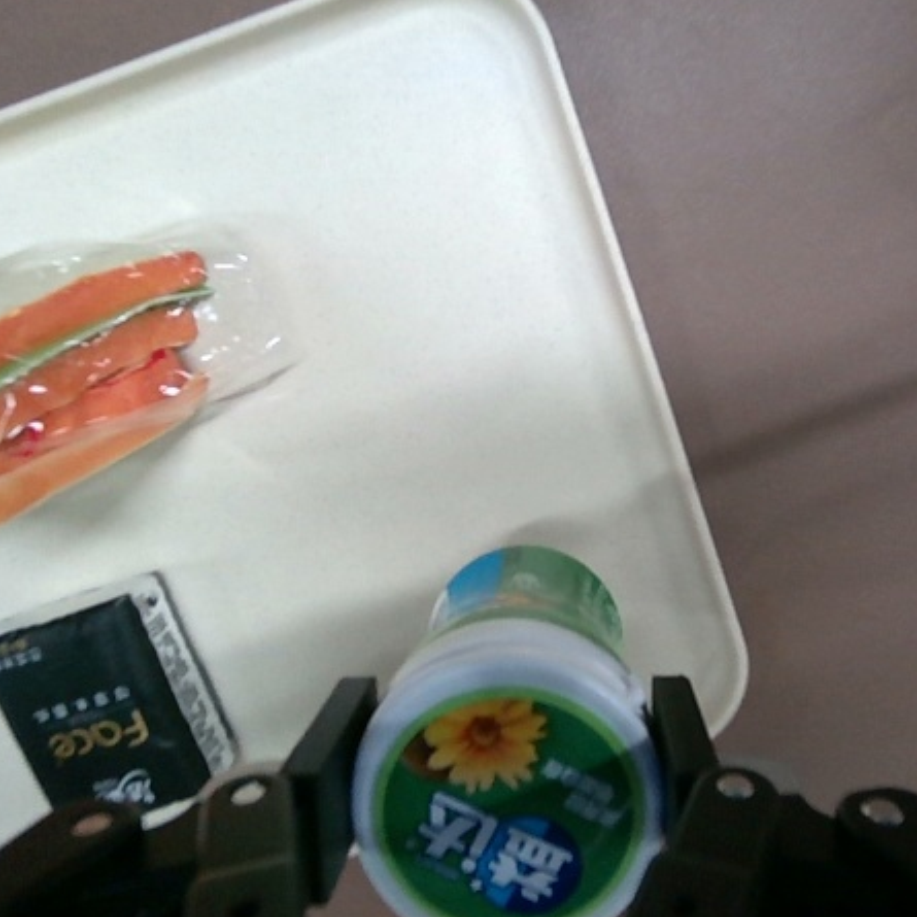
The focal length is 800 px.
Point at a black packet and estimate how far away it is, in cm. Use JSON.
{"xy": [95, 674], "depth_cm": 24.8}
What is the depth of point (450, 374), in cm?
25.8
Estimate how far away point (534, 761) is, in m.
0.13
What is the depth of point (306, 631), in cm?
27.4
